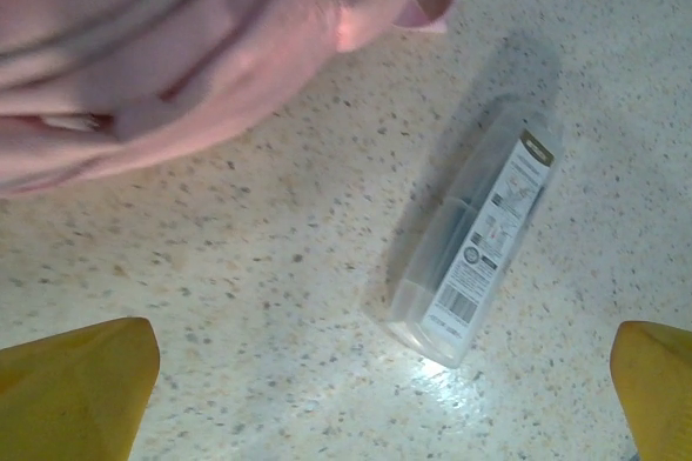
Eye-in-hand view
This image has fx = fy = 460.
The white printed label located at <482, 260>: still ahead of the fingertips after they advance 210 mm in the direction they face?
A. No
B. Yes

A

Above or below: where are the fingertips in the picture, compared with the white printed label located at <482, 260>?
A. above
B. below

B

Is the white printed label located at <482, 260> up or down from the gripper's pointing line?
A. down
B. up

A

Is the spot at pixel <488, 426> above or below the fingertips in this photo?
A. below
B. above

A

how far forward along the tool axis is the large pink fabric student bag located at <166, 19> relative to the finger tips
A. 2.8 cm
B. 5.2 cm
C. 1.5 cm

B

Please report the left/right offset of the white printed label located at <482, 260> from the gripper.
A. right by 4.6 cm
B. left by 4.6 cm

A

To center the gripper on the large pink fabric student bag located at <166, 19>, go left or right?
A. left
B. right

A

